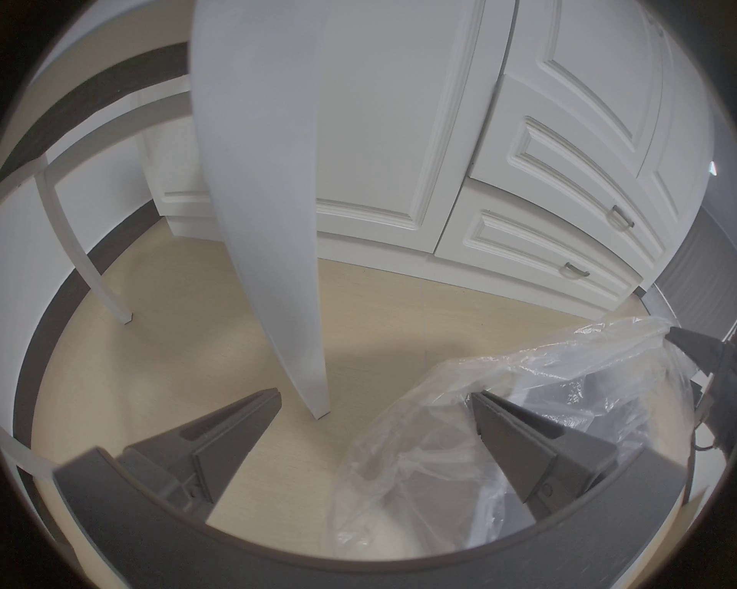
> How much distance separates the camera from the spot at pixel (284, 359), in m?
About 0.094 m
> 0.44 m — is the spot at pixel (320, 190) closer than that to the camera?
Yes
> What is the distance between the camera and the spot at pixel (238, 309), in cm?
About 35.5 cm
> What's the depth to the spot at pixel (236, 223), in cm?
About 4.0 cm
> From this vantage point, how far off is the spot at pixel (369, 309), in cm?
About 40.6 cm
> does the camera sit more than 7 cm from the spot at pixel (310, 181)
No
